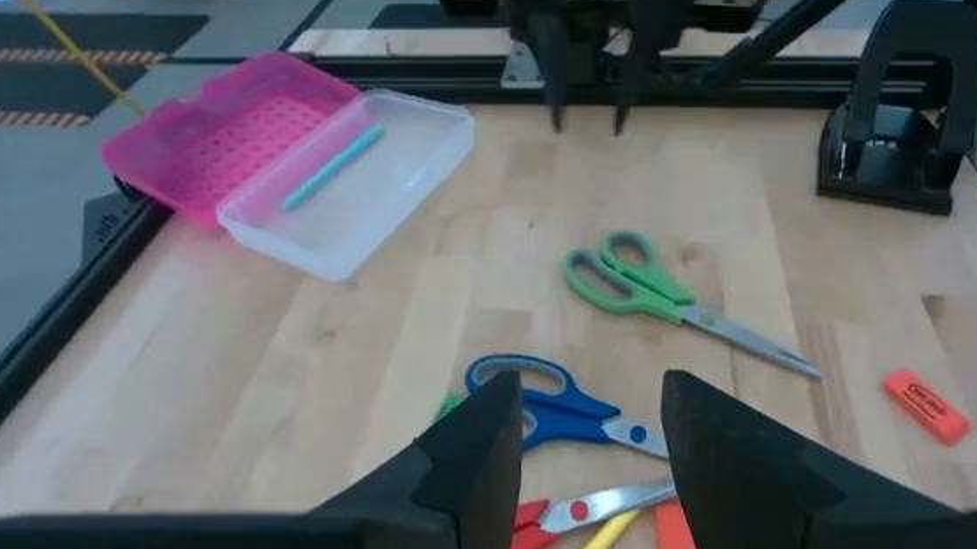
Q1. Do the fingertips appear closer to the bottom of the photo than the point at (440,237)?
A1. yes

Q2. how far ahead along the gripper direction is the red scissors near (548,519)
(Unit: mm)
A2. 154

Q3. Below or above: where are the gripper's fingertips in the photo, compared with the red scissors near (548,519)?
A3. above

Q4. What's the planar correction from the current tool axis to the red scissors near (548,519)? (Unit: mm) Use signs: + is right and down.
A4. [-8, 164]

